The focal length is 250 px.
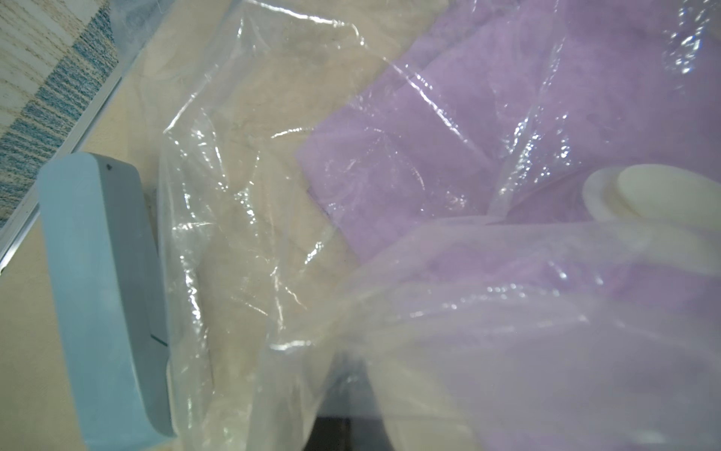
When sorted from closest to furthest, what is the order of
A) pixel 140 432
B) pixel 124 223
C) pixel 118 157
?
pixel 140 432 < pixel 124 223 < pixel 118 157

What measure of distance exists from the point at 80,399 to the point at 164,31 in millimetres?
278

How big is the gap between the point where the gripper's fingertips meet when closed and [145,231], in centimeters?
17.5

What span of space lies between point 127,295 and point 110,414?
60 millimetres

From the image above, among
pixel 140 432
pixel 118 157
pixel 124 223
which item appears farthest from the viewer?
pixel 118 157

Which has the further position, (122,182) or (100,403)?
(122,182)

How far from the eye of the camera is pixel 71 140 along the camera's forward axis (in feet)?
0.739

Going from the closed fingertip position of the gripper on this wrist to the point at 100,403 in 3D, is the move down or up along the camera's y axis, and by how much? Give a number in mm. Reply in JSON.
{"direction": "down", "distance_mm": 47}

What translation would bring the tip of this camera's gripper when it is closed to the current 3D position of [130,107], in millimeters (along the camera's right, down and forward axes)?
(-195, -143, 124)

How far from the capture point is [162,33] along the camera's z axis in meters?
0.235

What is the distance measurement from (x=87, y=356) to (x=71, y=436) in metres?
0.059

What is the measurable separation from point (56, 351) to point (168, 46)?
0.797 ft

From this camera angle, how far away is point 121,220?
0.167 metres

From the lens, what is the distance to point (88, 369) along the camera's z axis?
0.483ft

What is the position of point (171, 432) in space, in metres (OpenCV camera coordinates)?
(-0.109, 0.118, 0.149)

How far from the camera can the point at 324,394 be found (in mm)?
79

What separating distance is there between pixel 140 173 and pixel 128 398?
0.147 m

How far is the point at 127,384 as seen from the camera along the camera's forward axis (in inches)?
5.61

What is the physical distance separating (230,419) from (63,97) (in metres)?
0.315

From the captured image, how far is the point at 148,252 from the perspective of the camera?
0.177m

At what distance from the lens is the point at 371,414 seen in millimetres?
71

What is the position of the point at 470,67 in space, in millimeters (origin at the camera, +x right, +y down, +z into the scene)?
(67, -82, 144)

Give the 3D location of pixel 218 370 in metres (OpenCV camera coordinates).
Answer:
(-0.092, 0.096, 0.171)

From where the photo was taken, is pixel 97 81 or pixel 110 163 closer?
pixel 110 163

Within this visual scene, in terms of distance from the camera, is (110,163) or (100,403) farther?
(110,163)

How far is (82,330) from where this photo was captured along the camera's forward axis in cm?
15.1
